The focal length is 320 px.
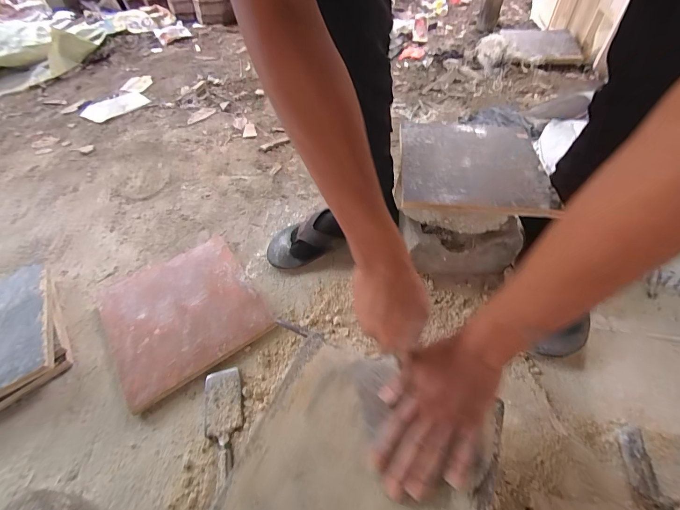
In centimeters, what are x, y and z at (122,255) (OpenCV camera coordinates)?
(-46.1, 0.0, 68.0)

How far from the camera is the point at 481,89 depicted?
3.492 feet

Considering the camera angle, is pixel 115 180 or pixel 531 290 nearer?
pixel 531 290

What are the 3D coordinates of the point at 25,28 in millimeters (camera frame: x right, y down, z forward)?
(-1428, -1027, 1456)

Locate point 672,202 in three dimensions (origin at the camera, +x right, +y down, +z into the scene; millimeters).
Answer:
(187, -29, 181)

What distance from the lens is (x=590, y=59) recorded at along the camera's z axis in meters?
1.081

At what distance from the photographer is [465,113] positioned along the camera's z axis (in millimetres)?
986

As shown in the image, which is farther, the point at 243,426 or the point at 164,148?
the point at 164,148

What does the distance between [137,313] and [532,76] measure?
1.332m

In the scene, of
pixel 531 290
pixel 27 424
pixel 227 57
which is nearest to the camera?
pixel 531 290

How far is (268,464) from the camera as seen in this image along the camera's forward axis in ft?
1.094

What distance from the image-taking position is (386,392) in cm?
36.5

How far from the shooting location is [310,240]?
634 mm

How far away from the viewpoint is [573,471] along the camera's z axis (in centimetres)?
41.4

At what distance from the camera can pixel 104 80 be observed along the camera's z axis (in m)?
1.331

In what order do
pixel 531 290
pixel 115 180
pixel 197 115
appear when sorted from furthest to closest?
pixel 197 115
pixel 115 180
pixel 531 290

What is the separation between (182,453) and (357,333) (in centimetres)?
30.5

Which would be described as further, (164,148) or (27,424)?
(164,148)

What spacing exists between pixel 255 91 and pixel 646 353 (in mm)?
1251

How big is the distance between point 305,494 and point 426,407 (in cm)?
14.8

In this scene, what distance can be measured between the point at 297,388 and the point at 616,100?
1.615 feet

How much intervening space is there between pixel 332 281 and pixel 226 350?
221 millimetres

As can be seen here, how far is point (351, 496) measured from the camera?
31.4 cm
